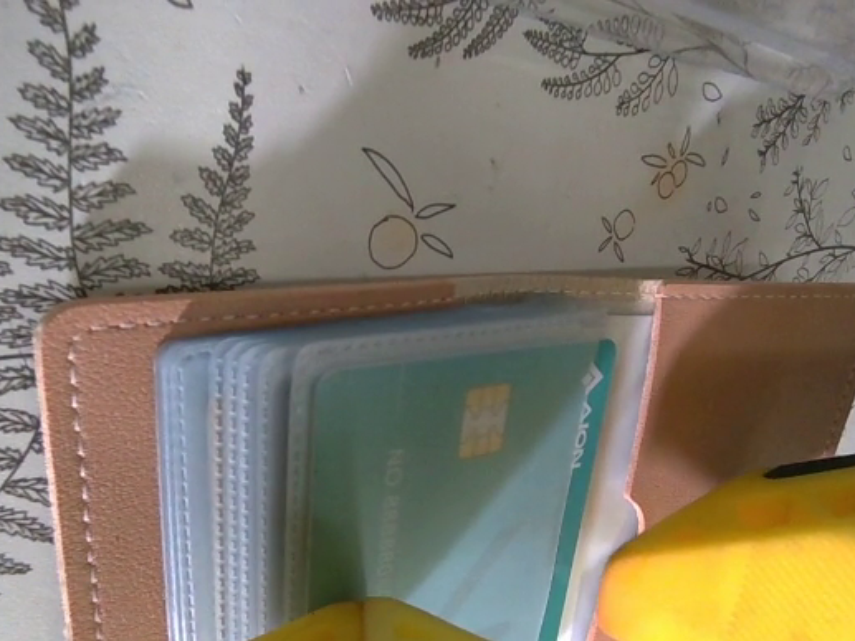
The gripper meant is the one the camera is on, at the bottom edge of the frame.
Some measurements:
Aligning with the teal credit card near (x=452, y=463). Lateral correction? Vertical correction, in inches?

right by 0.5 in, up by 0.9 in

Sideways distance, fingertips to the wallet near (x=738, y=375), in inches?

right by 3.0 in

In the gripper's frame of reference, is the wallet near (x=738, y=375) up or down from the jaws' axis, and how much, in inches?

up by 0.8 in

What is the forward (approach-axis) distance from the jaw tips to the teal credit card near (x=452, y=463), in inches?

0.4 in

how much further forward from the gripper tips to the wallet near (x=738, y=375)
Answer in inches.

1.9 in

